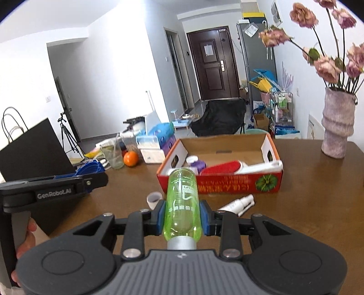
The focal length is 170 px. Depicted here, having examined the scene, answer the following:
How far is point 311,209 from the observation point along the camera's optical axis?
0.31 meters

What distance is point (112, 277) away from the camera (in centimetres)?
4.1

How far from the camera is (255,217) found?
0.09 m

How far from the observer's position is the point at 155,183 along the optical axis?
21.32 inches

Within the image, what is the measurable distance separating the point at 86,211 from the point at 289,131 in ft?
6.31

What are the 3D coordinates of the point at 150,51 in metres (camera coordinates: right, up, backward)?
(-0.531, 1.856, -2.325)

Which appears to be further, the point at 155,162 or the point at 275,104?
the point at 275,104

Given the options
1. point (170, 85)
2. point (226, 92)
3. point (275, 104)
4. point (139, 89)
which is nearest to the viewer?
point (275, 104)

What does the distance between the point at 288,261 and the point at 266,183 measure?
37.4cm

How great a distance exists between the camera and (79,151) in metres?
2.48

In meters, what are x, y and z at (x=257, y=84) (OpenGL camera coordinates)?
(1.187, 1.263, -2.307)

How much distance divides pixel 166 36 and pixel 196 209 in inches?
149.63

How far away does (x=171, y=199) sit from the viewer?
0.13 metres

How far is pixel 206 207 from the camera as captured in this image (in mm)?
115

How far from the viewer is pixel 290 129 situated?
5.508ft

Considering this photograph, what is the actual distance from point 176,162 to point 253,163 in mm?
255

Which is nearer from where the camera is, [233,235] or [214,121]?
[233,235]

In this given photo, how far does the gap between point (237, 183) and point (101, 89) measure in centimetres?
358.7

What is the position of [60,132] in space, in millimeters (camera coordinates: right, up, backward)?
(-2026, 516, -2237)

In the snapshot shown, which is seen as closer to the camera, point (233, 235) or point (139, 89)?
point (233, 235)

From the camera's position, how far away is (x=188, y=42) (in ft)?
12.48

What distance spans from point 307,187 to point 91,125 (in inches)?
171.25

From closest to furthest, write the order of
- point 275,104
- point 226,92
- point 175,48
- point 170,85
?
point 275,104, point 170,85, point 175,48, point 226,92
